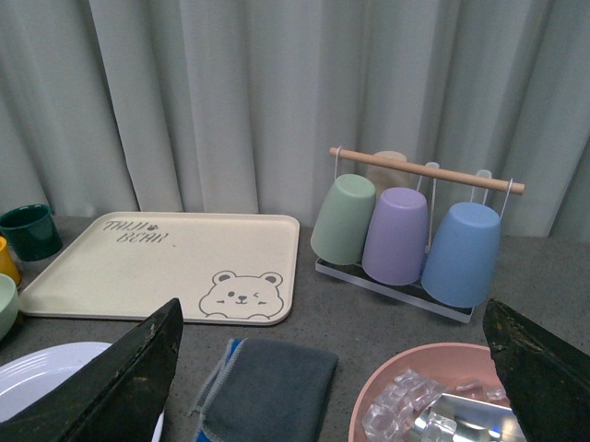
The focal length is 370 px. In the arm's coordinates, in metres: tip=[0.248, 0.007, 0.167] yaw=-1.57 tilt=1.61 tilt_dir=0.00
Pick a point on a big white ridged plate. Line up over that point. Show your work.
Big white ridged plate: pixel (42, 374)
Where the gripper would land: below the picture
Error right in the picture ≈ -0.300 m
Error up in the picture ≈ 0.204 m
Picture right, in the arm's axes = (cos(yaw), sin(yaw)) = (cos(-1.57), sin(-1.57)) = (0.001, -1.000)
Picture up, in the arm's axes = (-sin(yaw), cos(yaw)) = (1.000, 0.001)
Move = error right × picture right + error up × picture up = -0.300 × (0.001, -1.000) + 0.204 × (1.000, 0.001) = (0.204, 0.300) m
New position = tip + move = (0.248, 0.007) + (0.204, 0.300) = (0.452, 0.307) m
Length of the move = √(0.204² + 0.300²) = 0.363 m
Lined up before moving (within 0.02 m)? 0.363 ≥ 0.02, so no
